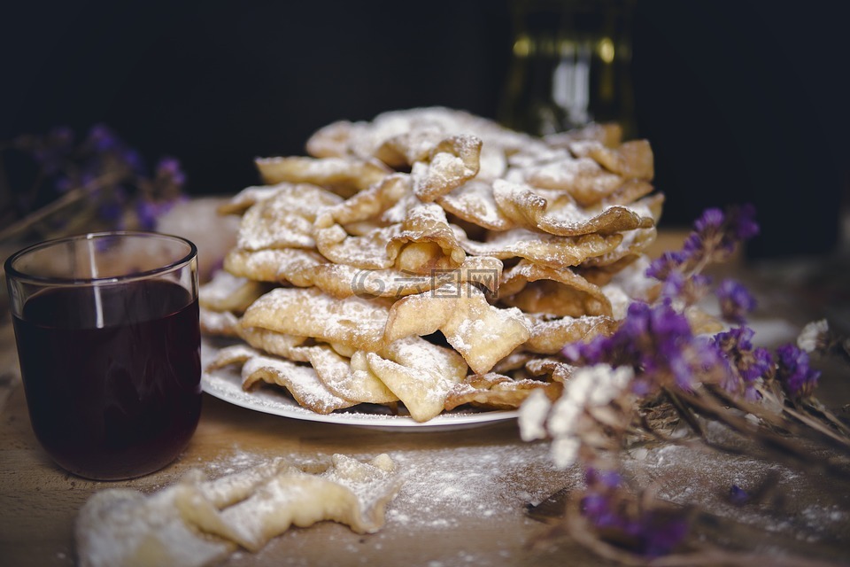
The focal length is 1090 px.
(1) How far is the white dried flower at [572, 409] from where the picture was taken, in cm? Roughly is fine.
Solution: It's 35 centimetres away.
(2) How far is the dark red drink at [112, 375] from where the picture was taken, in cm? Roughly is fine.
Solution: It's 42 centimetres away.
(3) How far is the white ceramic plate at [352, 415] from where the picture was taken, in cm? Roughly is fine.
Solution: It's 44 centimetres away.
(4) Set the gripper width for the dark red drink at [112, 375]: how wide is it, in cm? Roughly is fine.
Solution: About 7 centimetres across.
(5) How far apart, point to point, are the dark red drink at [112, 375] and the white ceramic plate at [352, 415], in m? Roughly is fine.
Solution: About 0.10 metres apart.
